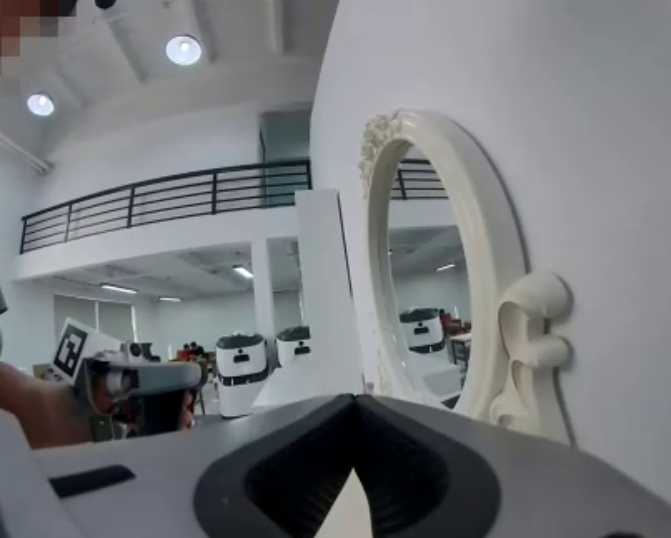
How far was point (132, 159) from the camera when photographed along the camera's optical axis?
3.743 m

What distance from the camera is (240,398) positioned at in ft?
7.967

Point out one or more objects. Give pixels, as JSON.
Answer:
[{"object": "mirror", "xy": [440, 297]}]

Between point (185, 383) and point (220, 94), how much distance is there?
543.8 cm

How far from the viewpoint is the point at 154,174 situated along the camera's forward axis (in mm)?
3787

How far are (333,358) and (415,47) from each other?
1316mm

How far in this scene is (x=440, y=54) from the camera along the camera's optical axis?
0.287 meters

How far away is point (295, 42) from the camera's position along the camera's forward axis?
3975 mm

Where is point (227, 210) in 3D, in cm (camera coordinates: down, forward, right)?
(-90.7, 371.7, -168.6)

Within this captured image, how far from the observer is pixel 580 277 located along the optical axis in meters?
0.156

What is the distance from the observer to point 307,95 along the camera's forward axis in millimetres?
4151

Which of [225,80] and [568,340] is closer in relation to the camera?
[568,340]

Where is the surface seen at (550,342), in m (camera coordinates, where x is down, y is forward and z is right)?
(0.069, 0.184, 0.201)

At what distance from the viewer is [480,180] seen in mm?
251

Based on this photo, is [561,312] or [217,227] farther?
[217,227]

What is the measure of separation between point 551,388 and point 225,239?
3855 mm

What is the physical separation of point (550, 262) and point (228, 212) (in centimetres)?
394.5

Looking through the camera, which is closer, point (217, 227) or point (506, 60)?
point (506, 60)
